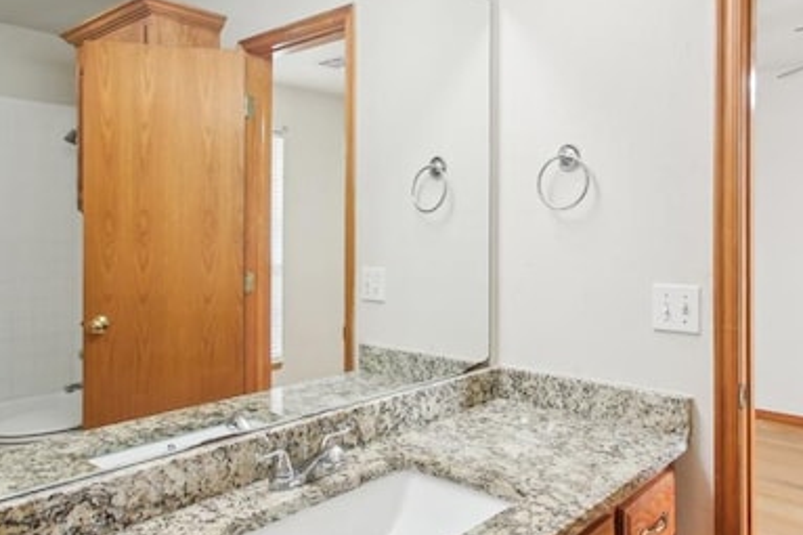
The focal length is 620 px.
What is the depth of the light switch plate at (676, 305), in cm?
148.5
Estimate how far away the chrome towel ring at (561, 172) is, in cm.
167.8
